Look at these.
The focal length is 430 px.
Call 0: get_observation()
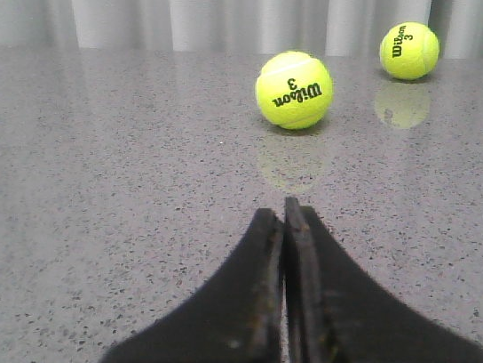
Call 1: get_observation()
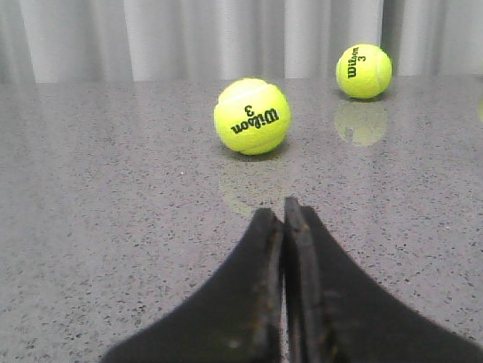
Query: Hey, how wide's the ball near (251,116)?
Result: 67 mm
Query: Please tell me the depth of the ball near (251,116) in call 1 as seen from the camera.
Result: 365 mm
